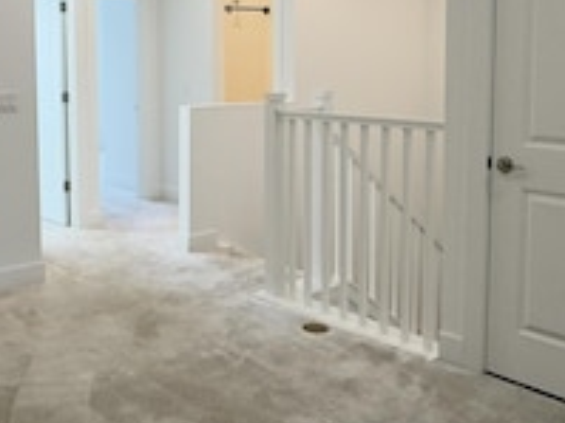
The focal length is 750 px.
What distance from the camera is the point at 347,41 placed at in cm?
628

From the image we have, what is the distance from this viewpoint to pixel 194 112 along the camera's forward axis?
5.31 metres

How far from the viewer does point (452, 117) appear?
3352mm

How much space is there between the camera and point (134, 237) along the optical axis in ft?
18.9

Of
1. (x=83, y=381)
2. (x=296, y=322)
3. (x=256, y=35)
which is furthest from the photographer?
(x=256, y=35)

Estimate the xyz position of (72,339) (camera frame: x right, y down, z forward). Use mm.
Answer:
(-1025, 599, 3578)

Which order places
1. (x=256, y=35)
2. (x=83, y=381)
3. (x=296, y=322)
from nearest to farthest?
1. (x=83, y=381)
2. (x=296, y=322)
3. (x=256, y=35)

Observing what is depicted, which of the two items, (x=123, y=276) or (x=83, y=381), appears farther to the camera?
(x=123, y=276)

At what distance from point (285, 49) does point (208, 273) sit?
211 centimetres

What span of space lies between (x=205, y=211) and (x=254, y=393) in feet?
8.39

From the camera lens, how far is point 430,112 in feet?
23.2

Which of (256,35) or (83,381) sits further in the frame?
(256,35)

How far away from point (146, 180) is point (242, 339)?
3887mm

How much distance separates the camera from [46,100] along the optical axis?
19.2ft

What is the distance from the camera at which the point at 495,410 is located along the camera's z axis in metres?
3.12

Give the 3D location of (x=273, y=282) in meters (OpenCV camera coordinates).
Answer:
(-0.08, 0.38, 4.37)

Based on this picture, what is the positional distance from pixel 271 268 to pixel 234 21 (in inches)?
129

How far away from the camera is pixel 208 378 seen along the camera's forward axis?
3226 millimetres

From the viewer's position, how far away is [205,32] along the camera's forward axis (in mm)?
6635

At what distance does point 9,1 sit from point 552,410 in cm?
337

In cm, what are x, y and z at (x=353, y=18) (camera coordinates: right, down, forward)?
(56, -164, 630)

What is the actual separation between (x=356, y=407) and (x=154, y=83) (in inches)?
187
